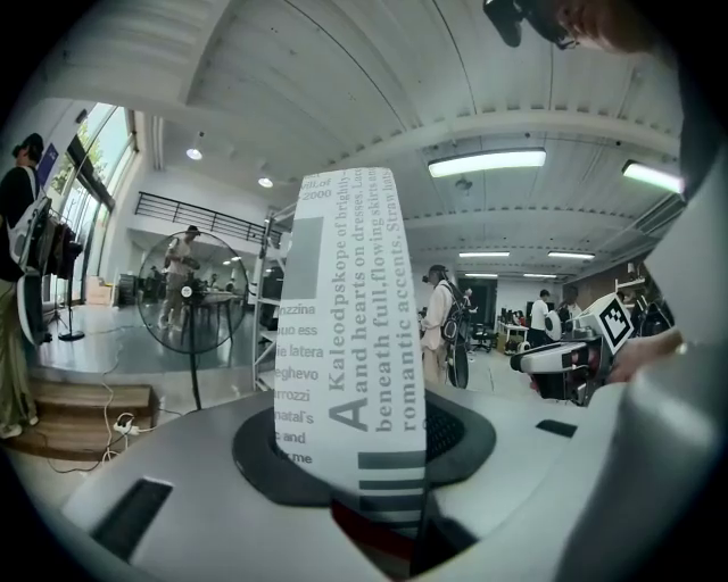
Q1. Which has more distance from the camera: point (267,146) or point (217,377)?
A1. Point (267,146) lies farther out.

Q2. What's the depth of point (391,140) in this frame?
A2. I'd say 152 cm.

Q3. Seen from the camera, which is farther off, point (490,235) or point (414,142)?
A3. Looks like point (490,235).

Q4. How far is point (495,217) from me, looking through this camera?
A4. Roughly 256 cm from the viewpoint.

Q5. How far is point (413,199) from where the picture was taken?
A5. Approximately 274 cm.

